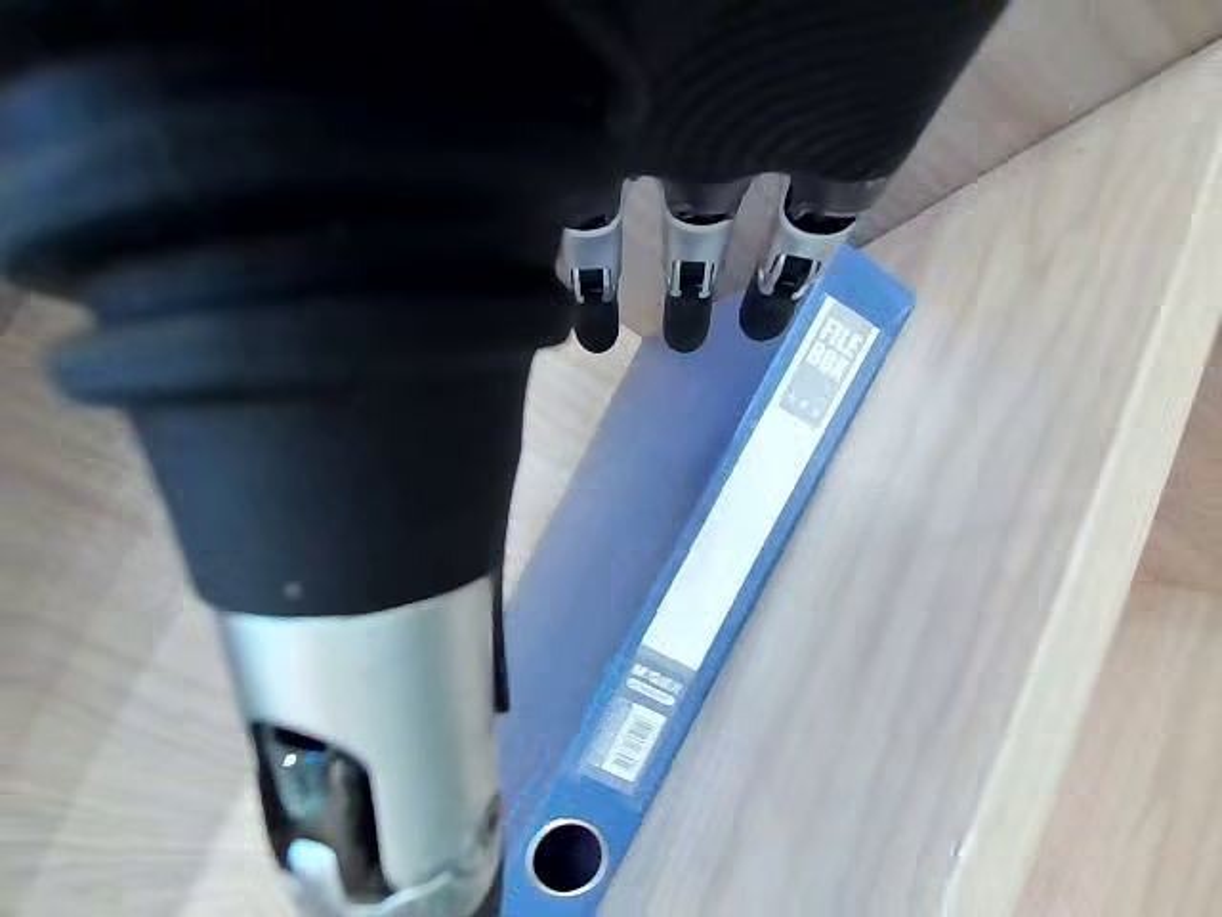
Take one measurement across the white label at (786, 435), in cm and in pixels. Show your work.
Real size ≈ 15.4 cm
Opposite edges: (668, 656), (852, 313)
Size in the image = √((852 − 668)² + (656 − 313)²) = 389 px
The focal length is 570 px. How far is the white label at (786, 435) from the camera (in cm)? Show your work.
Distance = focal length × real size ÷ size in the image = 570 × 15.4 ÷ 389 = 22.6 cm
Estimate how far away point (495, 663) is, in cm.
7.6
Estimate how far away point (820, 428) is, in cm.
22.6
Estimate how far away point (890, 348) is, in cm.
22.5
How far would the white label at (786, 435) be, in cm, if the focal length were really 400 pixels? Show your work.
Distance = focal length × real size ÷ size in the image = 400 × 15.4 ÷ 389 = 15.8 cm
